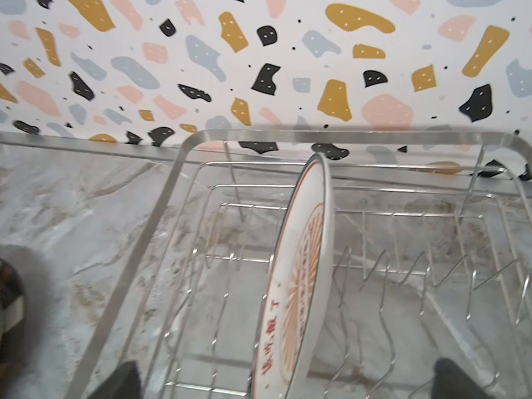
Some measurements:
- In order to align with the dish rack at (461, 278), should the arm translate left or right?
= right
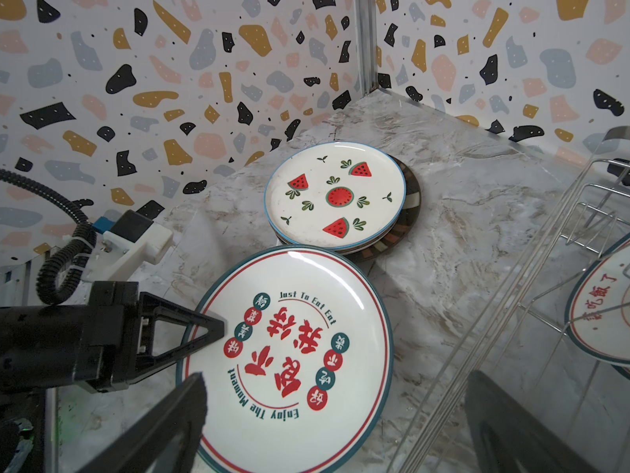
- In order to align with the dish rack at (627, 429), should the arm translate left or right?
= right
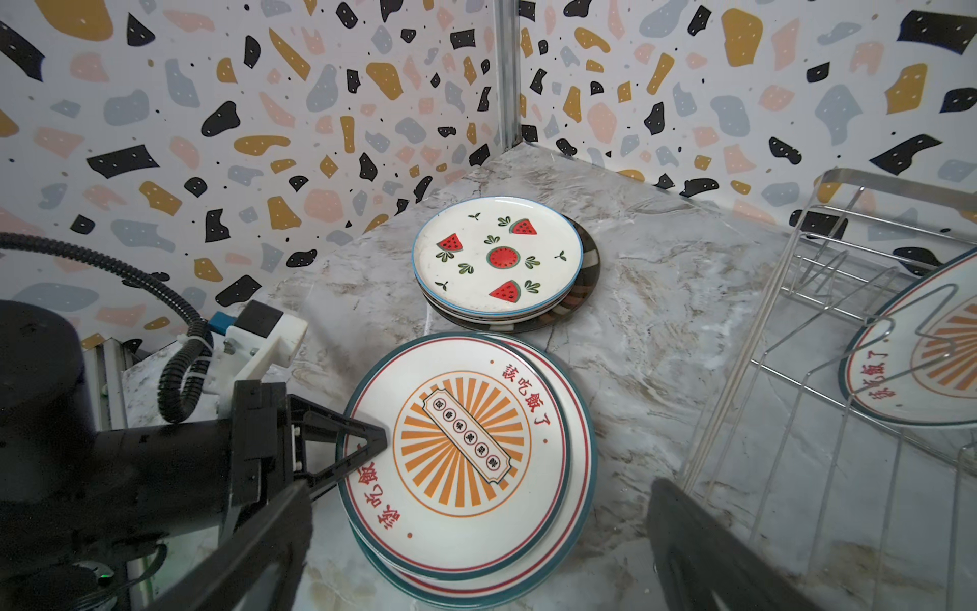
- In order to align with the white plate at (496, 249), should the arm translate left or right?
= right
